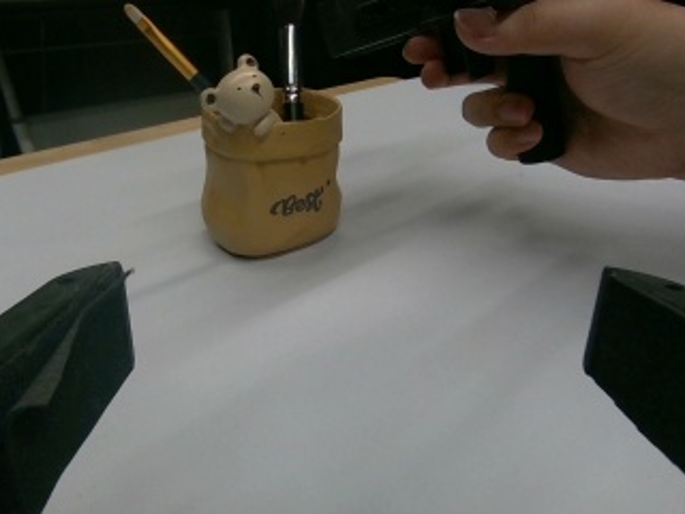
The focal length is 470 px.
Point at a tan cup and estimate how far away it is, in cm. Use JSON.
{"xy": [270, 187], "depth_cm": 24.3}
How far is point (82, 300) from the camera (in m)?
0.075
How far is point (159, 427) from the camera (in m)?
0.173
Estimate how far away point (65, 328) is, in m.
0.071
